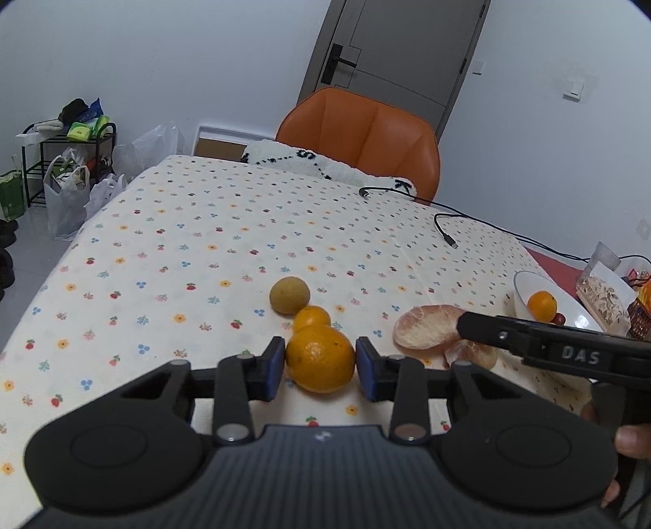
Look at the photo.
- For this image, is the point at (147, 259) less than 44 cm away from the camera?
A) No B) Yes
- B) Yes
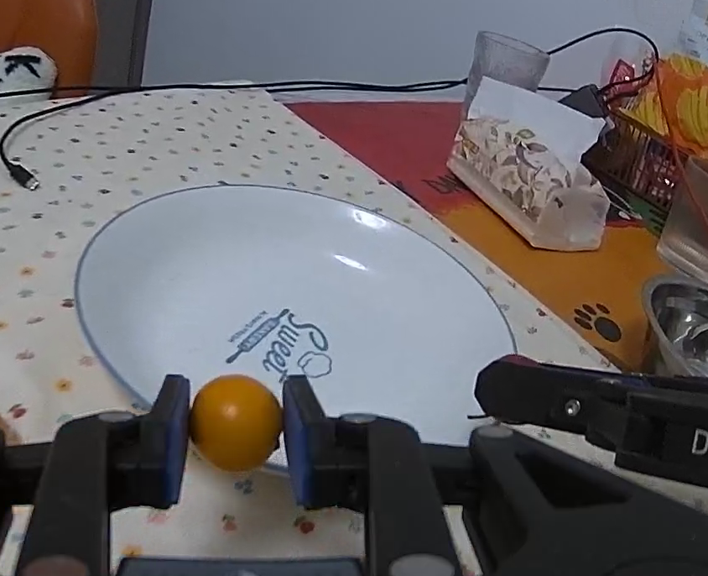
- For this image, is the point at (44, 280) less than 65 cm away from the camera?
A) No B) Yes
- B) Yes
